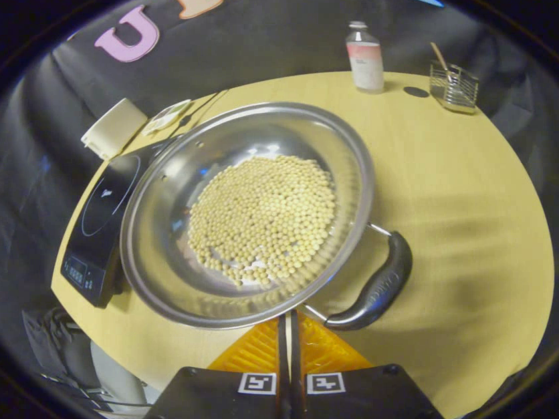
Estimate depth: point (414, 229). Reply in plain English.
=> Its depth is about 19.2 centimeters.
Distance of point (150, 89) from camera < 40 centimeters? True or false?
=> False
Let me know the depth of point (273, 167). Reply in plain English.
=> Around 26.2 centimeters.
how far between point (164, 356) and point (273, 167)
Reply in plain English.
=> Around 31.4 centimeters, point to point.
From the camera's point of view, is point (432, 107) or point (164, 356) farther away? Reply in plain English.
=> Point (432, 107), by depth.
Which sits in front relative to the camera, point (162, 206) or point (366, 247)? Reply in plain English.
=> I'd say point (366, 247).
Let me check the distance from point (366, 247) to point (162, 206). Reply in plain English.
=> Best guess: 25.5 centimeters.
